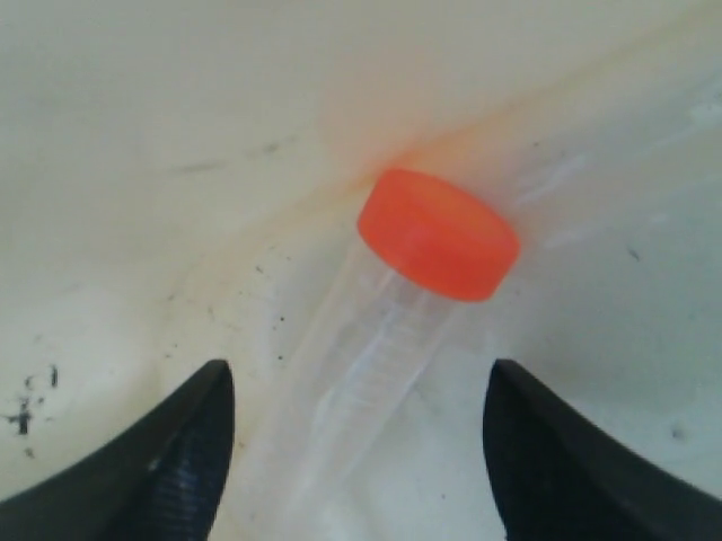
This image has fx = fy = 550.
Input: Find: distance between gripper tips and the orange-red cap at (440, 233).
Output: 1.6 in
